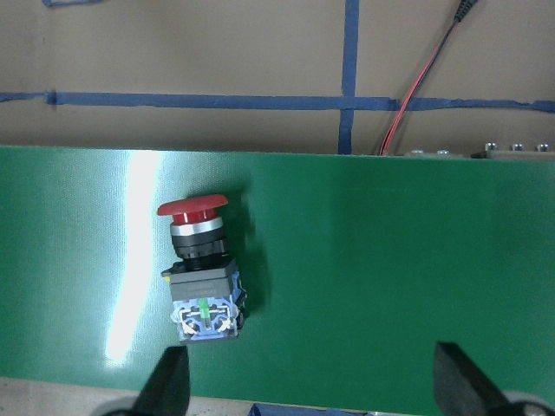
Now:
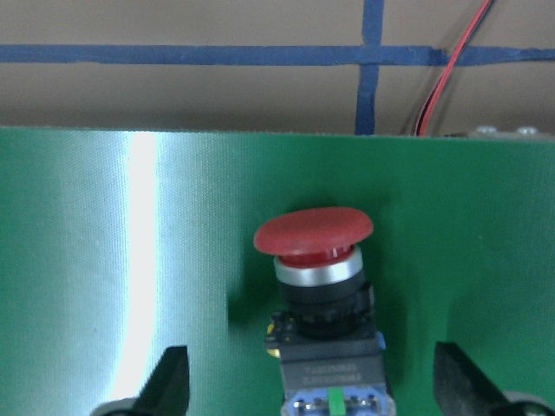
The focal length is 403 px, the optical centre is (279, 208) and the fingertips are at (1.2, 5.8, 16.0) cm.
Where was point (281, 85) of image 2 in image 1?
[285, 123]
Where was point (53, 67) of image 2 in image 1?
[120, 109]
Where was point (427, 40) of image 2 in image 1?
[386, 93]
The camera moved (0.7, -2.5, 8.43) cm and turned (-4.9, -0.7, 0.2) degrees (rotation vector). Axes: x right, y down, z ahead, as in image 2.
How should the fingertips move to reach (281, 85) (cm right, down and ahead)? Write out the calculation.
Match in image 1: (285, 123)
Lens distortion: small
Without the rotation = (285, 123) rotated by (4.9, 0.7, -0.2) degrees = (290, 86)
Parallax in x = 290 − 281 = 9 px, too small to triangulate
Estimated depth ≈ 21.9 cm
Right of the camera = (x − centre x) × depth ÷ focal length = (281 − 279) × 21.9 ÷ 403 = 0.1 cm
Down from the camera = (y − centre y) × depth ÷ focal length = (85 − 208) × 21.9 ÷ 403 = -6.7 cm
Offset = (right, down, depth) − fingertips = (0.1, -6.7, 21.9) − (1.2, 5.8, 16.0) = (-1.1, -12.5, 5.9) cm
If I closed now, would that point be between the fingertips? no
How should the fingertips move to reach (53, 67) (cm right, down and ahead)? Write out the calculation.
Match in image 1: (120, 109)
Lens distortion: small
Without the rotation = (120, 109) rotated by (4.9, 0.7, -0.2) degrees = (121, 73)
Parallax in x = 121 − 53 = 68 px
Pixels from centre = 121 − 279 = -158 px
Depth = (focal length × move right − pixels from centre × move ahead) ÷ parallax = (403 × 0.7 − (-158) × 8.43) ÷ 68 = (282.1 − (-1331.94)) ÷ 68 = 1614.04 ÷ 68 = 23.7 cm
Right of the camera = (x − centre x) × depth ÷ focal length = (53 − 279) × 23.7 ÷ 403 = -13.3 cm
Down from the camera = (y − centre y) × depth ÷ focal length = (67 − 208) × 23.7 ÷ 403 = -8.3 cm
Offset = (right, down, depth) − fingertips = (-13.3, -8.3, 23.7) − (1.2, 5.8, 16.0) = (-14.5, -14.1, 7.7) cm
If I closed now, would that point be between the fingertips? no
